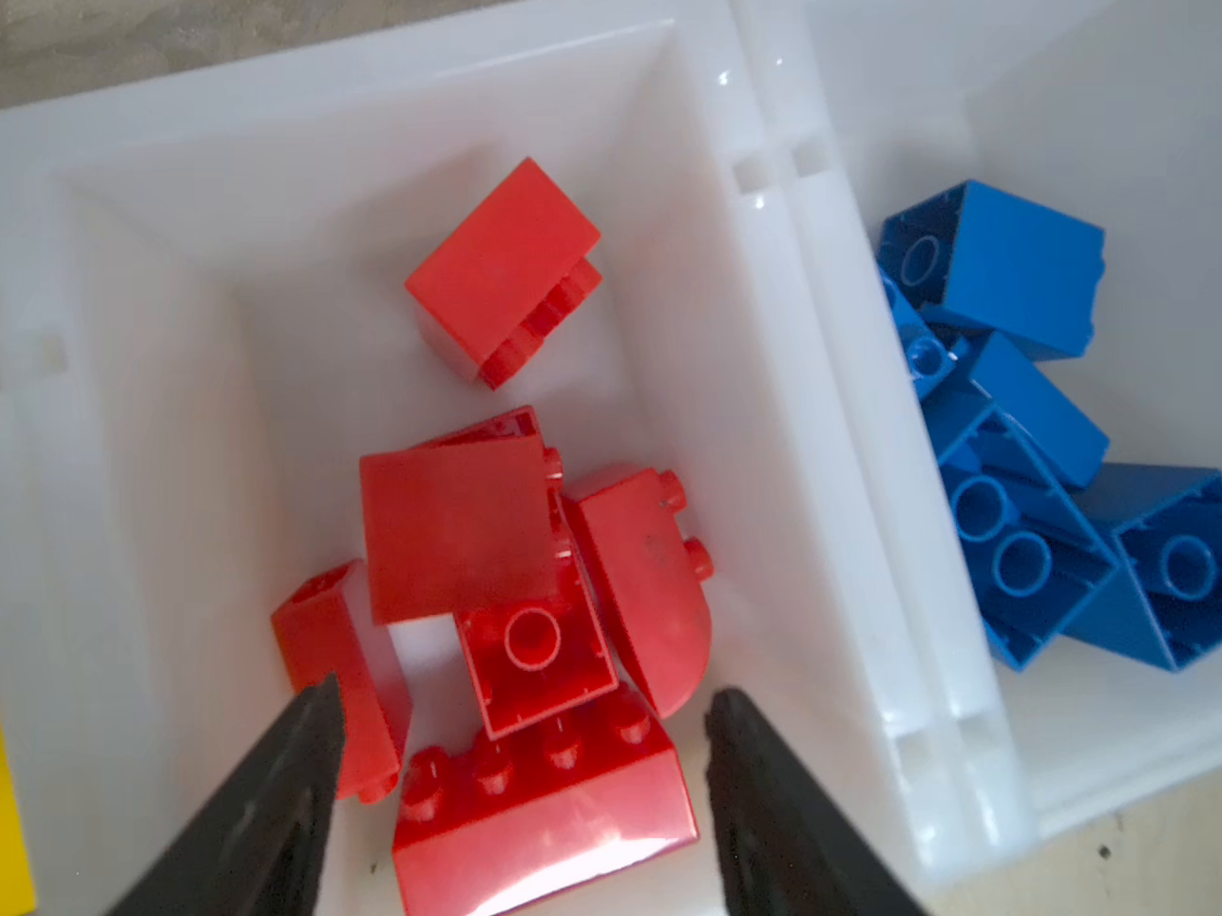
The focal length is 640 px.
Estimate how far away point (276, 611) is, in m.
0.139
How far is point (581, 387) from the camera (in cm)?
16.9
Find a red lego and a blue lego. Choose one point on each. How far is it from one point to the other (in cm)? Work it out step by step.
Red lego: at (530, 815), depth ≈ 13.4 cm
Blue lego: at (992, 260), depth ≈ 15.4 cm
Gap in the image plane ≈ 15.9 cm
Depth gap = 15.4 - 13.4 = 2.0 cm
Total distance = √(gap in the image plane² + depth gap²) = √(15.9² + 2.0²) = 16.0 cm
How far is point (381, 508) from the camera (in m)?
0.128
